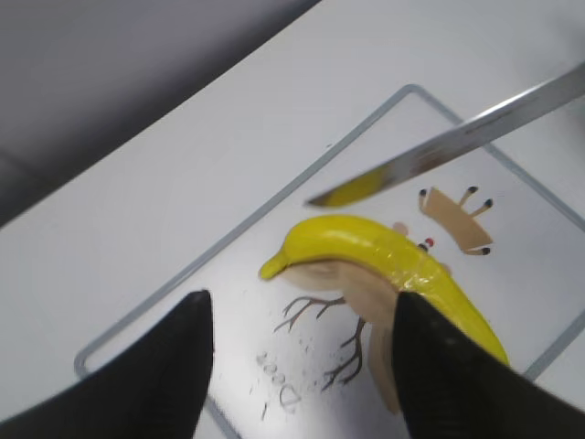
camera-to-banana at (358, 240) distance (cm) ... 32.0
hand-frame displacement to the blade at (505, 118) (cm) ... 16.4 to the right, then 1.3 up, then 26.2 forward
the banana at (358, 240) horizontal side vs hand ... right
